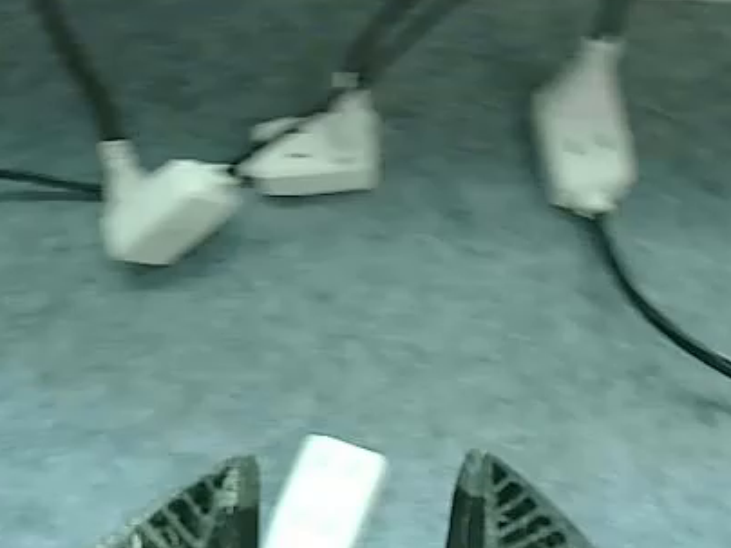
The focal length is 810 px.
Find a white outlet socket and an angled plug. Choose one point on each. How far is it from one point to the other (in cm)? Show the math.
White outlet socket: pixel (328, 512), depth ≈ 30.0 cm
Angled plug: pixel (163, 208), depth ≈ 34.1 cm
Difference across the image ≈ 13.6 cm
Depth difference = 34.1 - 30.0 = 4.1 cm
Straight-line distance = sqrt(difference across the image^2 + depth difference^2) = sqrt(13.6^2 + 4.1^2) = 14.2 cm
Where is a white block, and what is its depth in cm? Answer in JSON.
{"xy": [317, 161], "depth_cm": 35.4}
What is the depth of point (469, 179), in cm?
36.1
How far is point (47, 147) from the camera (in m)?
0.400
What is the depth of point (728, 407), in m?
0.312
